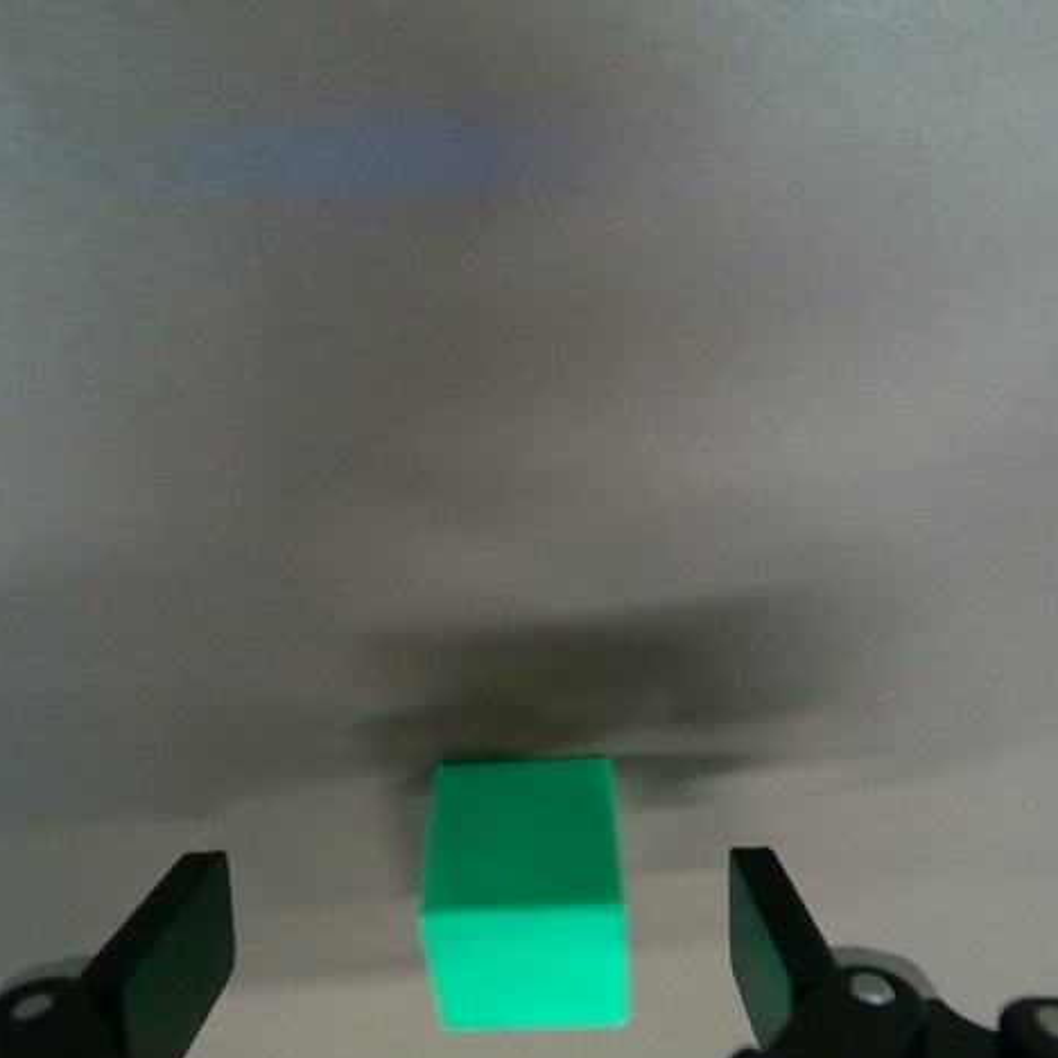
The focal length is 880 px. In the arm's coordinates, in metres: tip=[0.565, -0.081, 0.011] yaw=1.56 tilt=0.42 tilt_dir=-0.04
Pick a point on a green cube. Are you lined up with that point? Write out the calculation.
Green cube: pixel (525, 925)
Spot straight below the gripper: (481, 864)
Offset right in the image ≈ 0.009 m
Offset up in the image ≈ 0.002 m
Image right, in the arm's axes = (cos(yaw), sin(yaw)) = (cos(1.56), sin(1.56)) = (0.011, 1.000)
Image up, in the arm's axes = (-sin(yaw), cos(yaw)) = (-1.000, 0.011)
Move = offset right * image right + offset up * image up = 0.009 * (0.011, 1.000) + 0.002 * (-1.000, 0.011) = (-0.002, 0.009) m
Target = tip + move = (0.565, -0.081) + (-0.002, 0.009) = (0.563, -0.072) m
Length of the move = sqrt((-0.002)^2 + 0.009^2) = 0.009 m
Lined up (within 0.02 m)? 0.009 < 0.02, so yes
